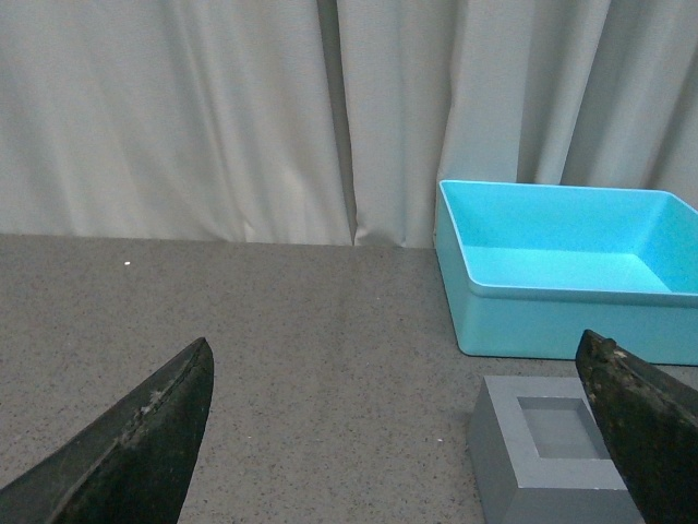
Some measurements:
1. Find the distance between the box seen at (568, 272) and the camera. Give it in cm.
roughly 60 cm
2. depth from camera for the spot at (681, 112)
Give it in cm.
roughly 56 cm
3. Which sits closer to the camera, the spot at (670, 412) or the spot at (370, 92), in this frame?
the spot at (670, 412)
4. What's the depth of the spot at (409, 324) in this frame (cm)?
roughly 51 cm
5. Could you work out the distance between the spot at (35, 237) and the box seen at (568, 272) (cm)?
roughly 78 cm
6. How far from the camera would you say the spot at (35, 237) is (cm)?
roughly 65 cm
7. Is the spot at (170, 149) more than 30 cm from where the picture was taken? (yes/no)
yes
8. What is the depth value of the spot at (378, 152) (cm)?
roughly 55 cm
